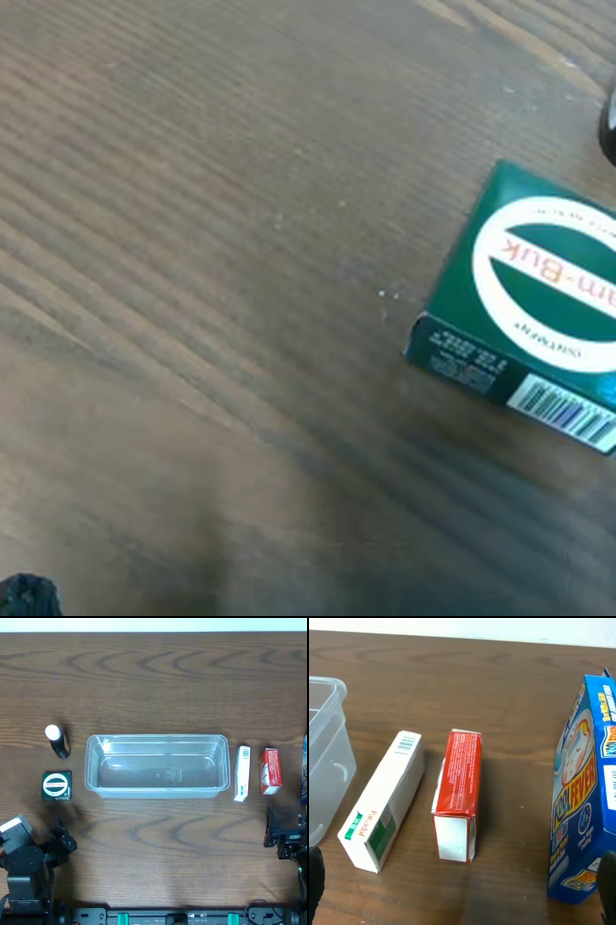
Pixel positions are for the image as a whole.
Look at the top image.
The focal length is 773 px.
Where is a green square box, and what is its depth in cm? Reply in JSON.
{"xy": [560, 306], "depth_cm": 20.3}
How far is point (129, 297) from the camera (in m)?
0.204
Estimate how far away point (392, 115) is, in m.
0.257
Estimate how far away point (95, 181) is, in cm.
21.9
